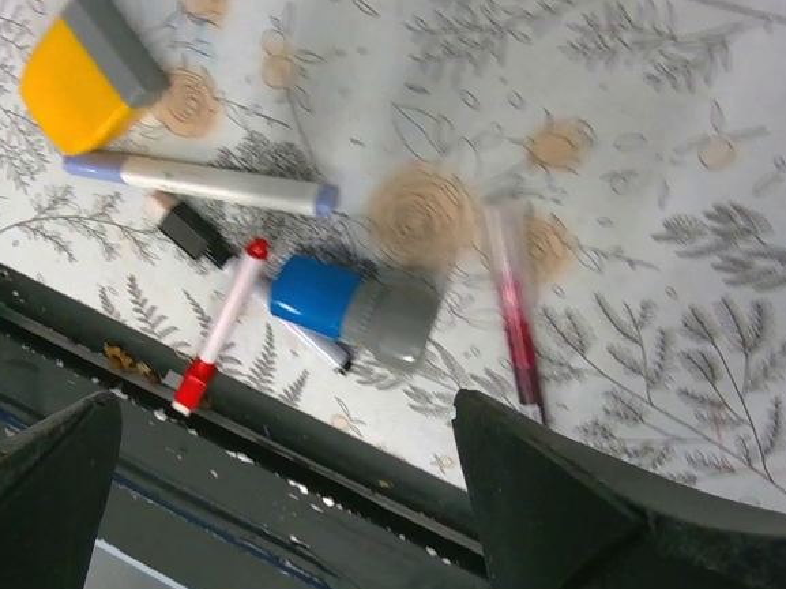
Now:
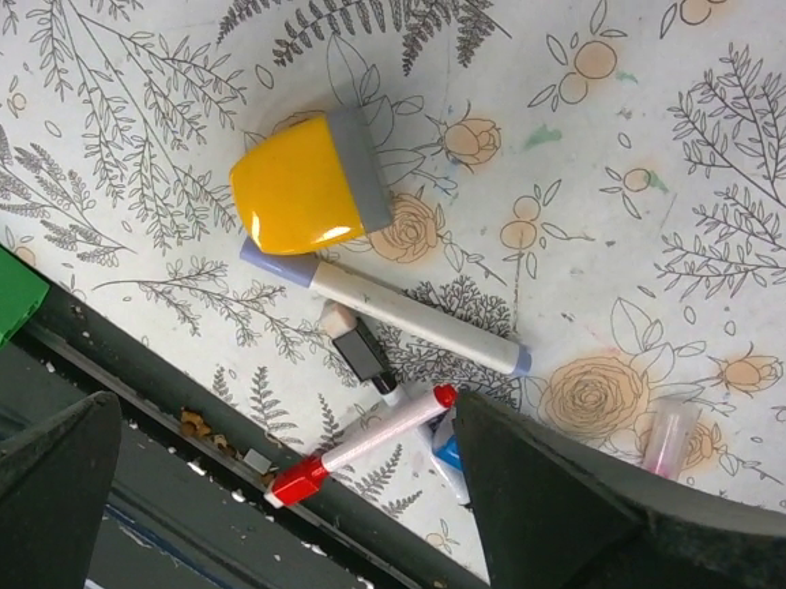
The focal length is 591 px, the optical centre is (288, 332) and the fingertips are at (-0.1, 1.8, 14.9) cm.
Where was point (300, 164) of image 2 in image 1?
[59, 62]
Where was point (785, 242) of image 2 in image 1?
out of view
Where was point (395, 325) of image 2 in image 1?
[212, 197]
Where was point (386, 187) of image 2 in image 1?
[153, 66]
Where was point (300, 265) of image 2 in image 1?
[110, 162]
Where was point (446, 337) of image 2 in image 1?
[255, 195]
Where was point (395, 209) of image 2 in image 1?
[169, 85]
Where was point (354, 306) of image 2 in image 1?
[170, 188]
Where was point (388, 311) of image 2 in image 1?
[192, 183]
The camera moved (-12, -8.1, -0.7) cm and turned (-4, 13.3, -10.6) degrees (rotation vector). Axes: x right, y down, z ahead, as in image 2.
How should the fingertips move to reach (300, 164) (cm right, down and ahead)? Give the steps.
In image 1: (59, 62)
Lens distortion: small
With the camera's turn undone = (59, 62) rotated by (4, -13.3, 10.6) degrees = (-60, -85)
Shift in x = -60 − 300 = -360 px
Pixels from centre = -60 − 288 = -348 px
Depth = (focal length × move right − pixels from centre × move ahead) ÷ shift = (591 × (-12) − (-348) × (-0.7)) ÷ (-360) = (-7092 − 243.6) ÷ (-360) = -7335.6 ÷ (-360) = 20.4 cm
Right of the camera = (x − centre x) × depth ÷ focal length = (300 − 288) × 20.4 ÷ 591 = 0.4 cm
Down from the camera = (y − centre y) × depth ÷ focal length = (164 − 332) × 20.4 ÷ 591 = -5.8 cm
Offset = (right, down, depth) − fingertips = (0.4, -5.8, 20.4) − (-0.1, 1.8, 14.9) = (0.5, -7.6, 5.5) cm
Between the fingers? no
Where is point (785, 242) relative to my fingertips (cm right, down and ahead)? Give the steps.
In image 1: out of view, so can't triangulate
Depth by eye ≈ 20.1 cm
Right of the camera ≈ 17.1 cm
Down from the camera ≈ -3.1 cm
Offset = (right, down, depth) − fingertips = (17.1, -3.1, 20.1) − (-0.1, 1.8, 14.9) = (17.2, -4.9, 5.2) cm
Between the fingers? no
